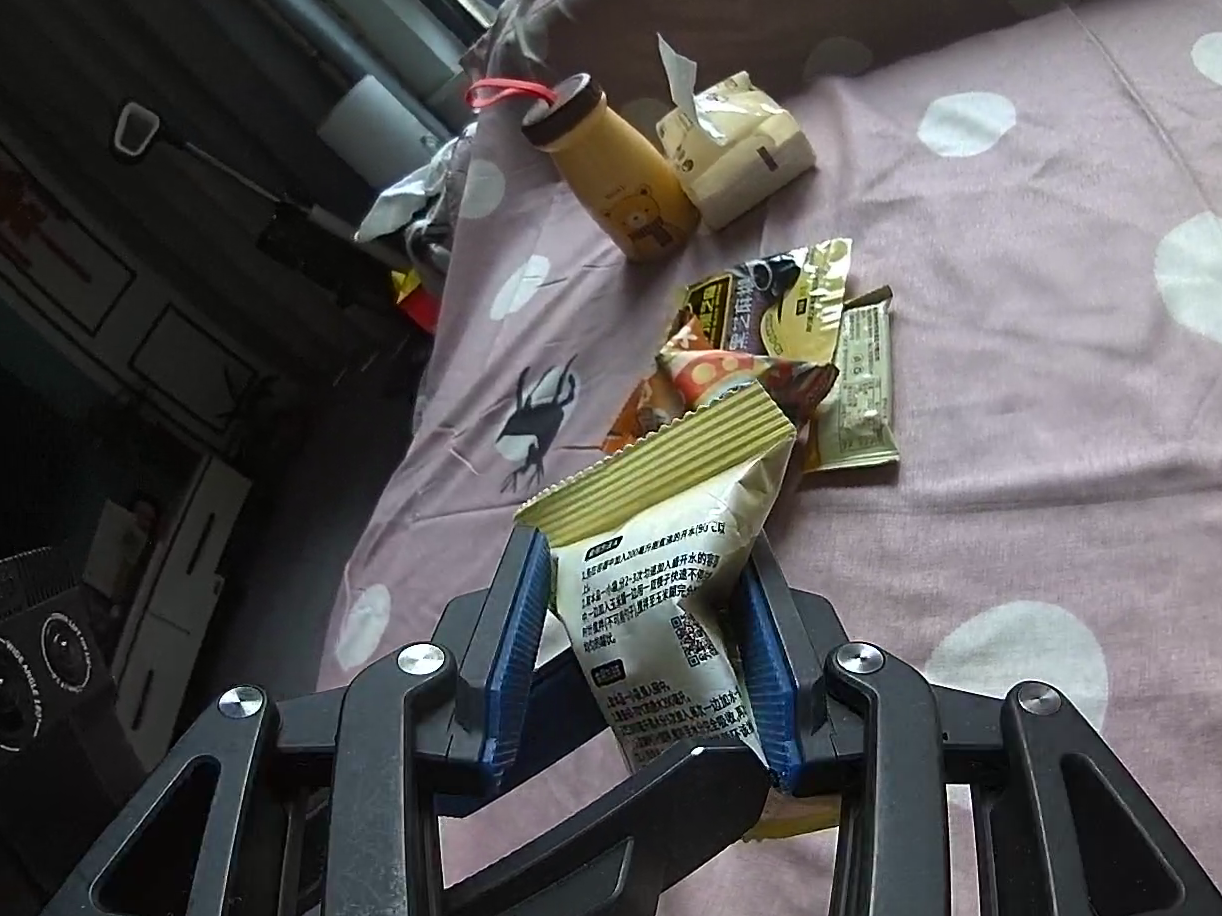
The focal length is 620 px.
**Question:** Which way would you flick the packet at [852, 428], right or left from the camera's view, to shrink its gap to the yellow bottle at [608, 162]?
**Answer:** Left

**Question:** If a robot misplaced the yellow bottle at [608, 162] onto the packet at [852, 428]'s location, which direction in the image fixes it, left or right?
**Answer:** Left

